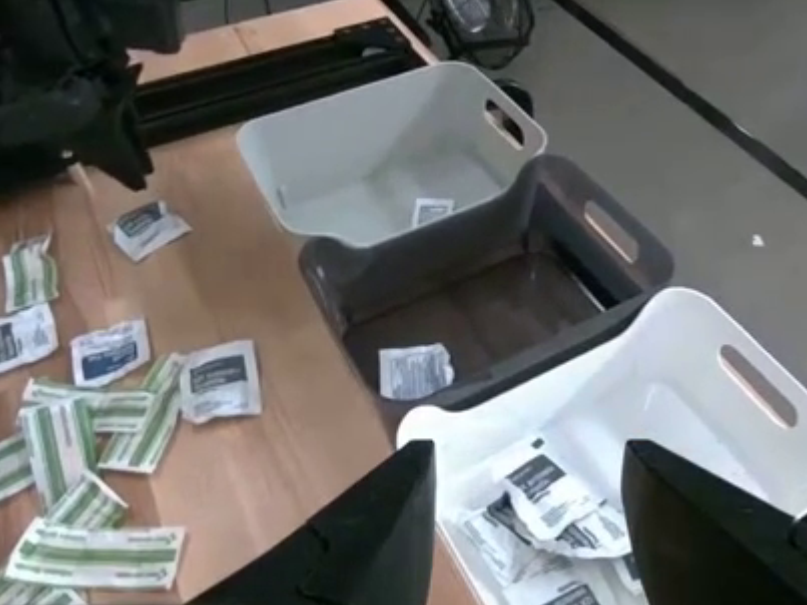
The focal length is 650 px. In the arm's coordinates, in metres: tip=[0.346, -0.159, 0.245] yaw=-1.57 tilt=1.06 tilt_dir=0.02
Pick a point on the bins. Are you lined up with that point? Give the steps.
Bins: pixel (765, 425)
Going straight down, the gripper lands: below the picture
Gap right in the picture ≈ 0.141 m
Gap up in the picture ≈ 0.142 m
Picture right, in the arm's axes = (cos(yaw), sin(yaw)) = (cos(-1.57), sin(-1.57)) = (0.001, -1.000)
Picture up, in the arm's axes = (-sin(yaw), cos(yaw)) = (1.000, 0.001)
Move = gap right × picture right + gap up × picture up = 0.141 × (0.001, -1.000) + 0.142 × (1.000, 0.001) = (0.142, -0.141) m
Target = tip + move = (0.346, -0.159) + (0.142, -0.141) = (0.488, -0.300) m
Length of the move = √(0.142² + (-0.141)²) = 0.200 m
Lined up (within 0.02 m)? 0.200 ≥ 0.02, so no
